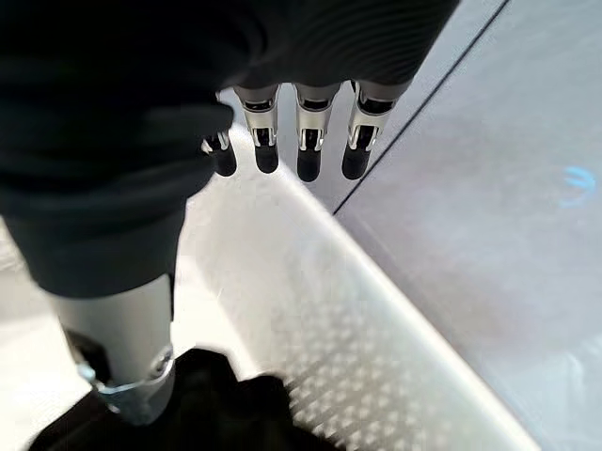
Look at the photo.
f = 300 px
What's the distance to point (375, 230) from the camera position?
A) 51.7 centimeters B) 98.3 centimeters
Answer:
A
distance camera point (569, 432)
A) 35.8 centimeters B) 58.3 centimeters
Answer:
A
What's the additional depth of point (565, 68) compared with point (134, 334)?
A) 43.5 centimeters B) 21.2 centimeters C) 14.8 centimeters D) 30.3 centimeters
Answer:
D
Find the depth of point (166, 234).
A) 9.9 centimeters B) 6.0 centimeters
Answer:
B
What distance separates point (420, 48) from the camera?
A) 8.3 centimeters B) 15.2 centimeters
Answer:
A
